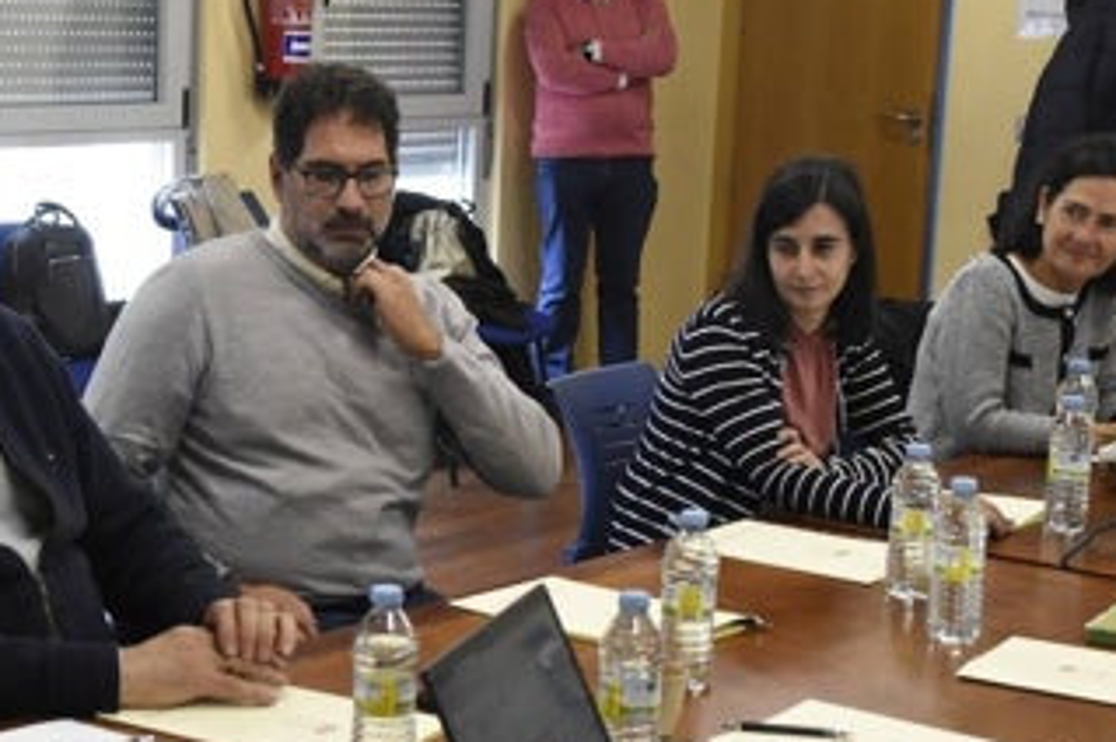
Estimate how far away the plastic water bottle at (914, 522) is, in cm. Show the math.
Edge pixels: (922, 441), (899, 601)
True span parallel to the image plane ~ 21.0 cm
Apparent span = sqrt((922 - 899)**2 + (601 - 441)**2) = 162 px
Focal length ~ 2270 px
Depth = focal length * true span / apparent span = 2270 * 21.0 / 162 = 294.3 cm
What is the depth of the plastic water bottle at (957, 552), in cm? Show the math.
Edge pixels: (962, 475), (952, 649)
True span parallel to the image plane ~ 21.4 cm
Apparent span = sqrt((962 - 952)**2 + (649 - 475)**2) = 174 px
Depth = focal length * true span / apparent span = 2270 * 21.4 / 174 = 279.2 cm
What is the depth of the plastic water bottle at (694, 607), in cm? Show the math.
Edge pixels: (685, 507), (684, 724)
True span parallel to the image plane ~ 24.7 cm
Apparent span = sqrt((685 - 684)**2 + (724 - 507)**2) = 217 px
Depth = focal length * true span / apparent span = 2270 * 24.7 / 217 = 258.4 cm
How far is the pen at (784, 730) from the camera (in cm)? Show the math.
Edge pixels: (736, 725), (848, 735)
True span parallel to the image plane ~ 11.5 cm
Apparent span = sqrt((848 - 736)**2 + (735 - 725)**2) = 112 px
Depth = focal length * true span / apparent span = 2270 * 11.5 / 112 = 233.1 cm
